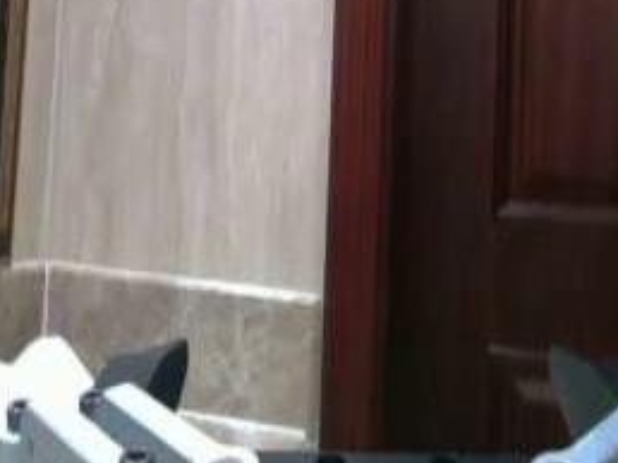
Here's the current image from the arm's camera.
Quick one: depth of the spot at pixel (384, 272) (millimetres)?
938 mm
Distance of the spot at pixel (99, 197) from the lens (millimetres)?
1027 mm
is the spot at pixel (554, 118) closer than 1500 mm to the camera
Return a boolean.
true
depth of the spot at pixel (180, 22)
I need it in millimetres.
1005 mm
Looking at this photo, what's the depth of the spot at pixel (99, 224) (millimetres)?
1026 mm
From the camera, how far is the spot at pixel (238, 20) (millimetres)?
987 mm
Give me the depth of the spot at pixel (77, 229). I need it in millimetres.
1034 mm
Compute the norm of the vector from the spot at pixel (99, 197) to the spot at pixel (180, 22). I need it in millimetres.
200 mm
